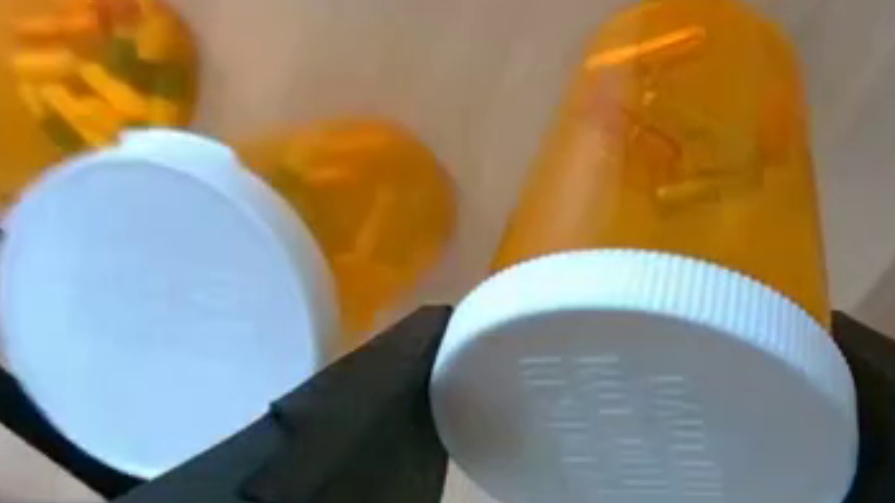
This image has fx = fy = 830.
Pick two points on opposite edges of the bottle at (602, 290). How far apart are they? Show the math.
True size ≈ 4.1 cm
Opposite edges: (454, 316), (821, 253)
Apparent size = √((821 - 454)² + (316 - 253)²) = 372 px
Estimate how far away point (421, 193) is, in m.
0.160
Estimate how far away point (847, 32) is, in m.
0.286
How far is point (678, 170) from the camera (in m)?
0.093
